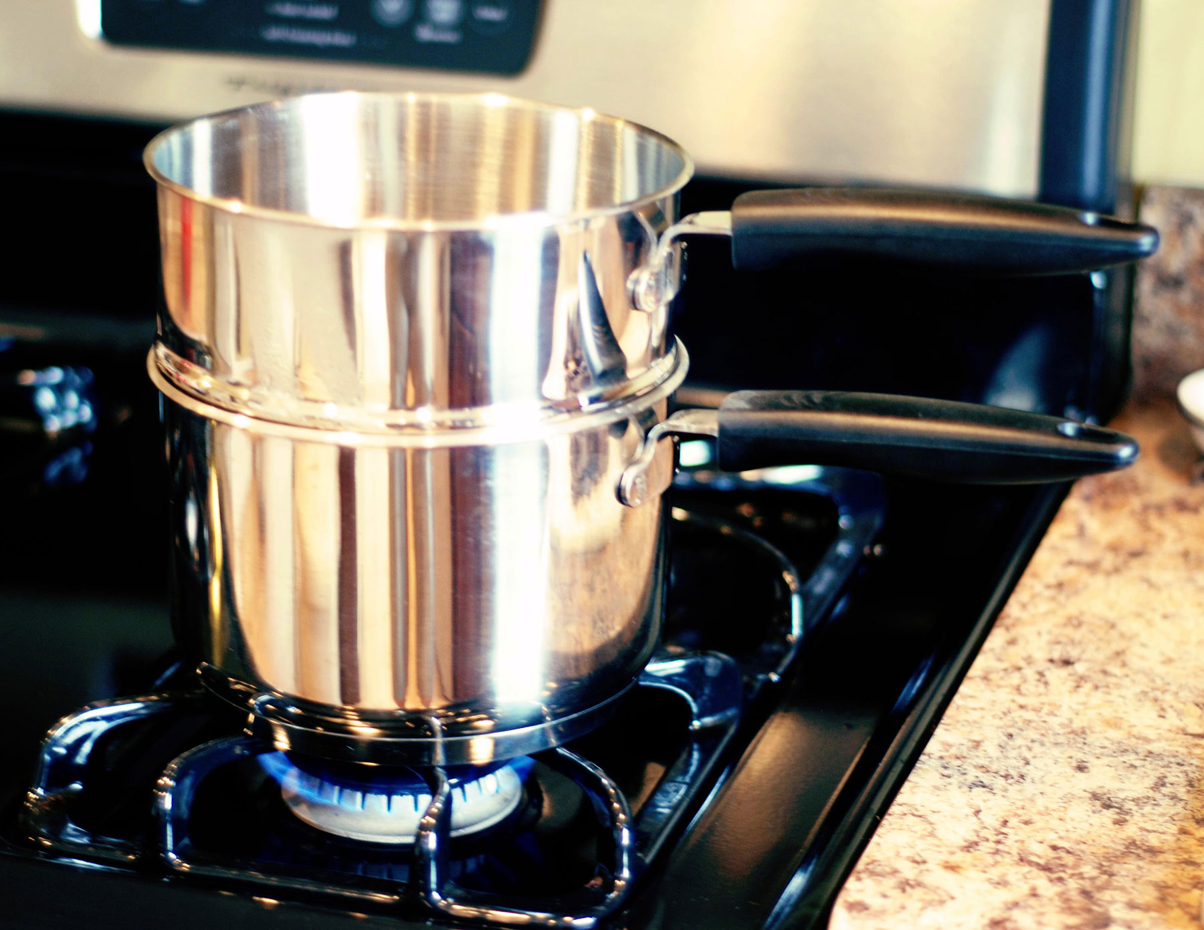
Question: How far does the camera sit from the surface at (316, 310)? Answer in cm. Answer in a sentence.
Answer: In this image, the depth of the surface at (316, 310) is roughly 59.9 cm.

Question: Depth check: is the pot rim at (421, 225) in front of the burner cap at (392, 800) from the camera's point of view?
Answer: yes

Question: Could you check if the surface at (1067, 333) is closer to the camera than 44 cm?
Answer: no

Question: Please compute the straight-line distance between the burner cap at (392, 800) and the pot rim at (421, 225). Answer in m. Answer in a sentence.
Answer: Between the burner cap at (392, 800) and the pot rim at (421, 225), the distance is 0.198 m.

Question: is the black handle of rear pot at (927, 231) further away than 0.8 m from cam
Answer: no

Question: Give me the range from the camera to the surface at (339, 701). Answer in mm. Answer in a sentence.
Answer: Looking through the camera, the surface at (339, 701) is about 639 mm away.

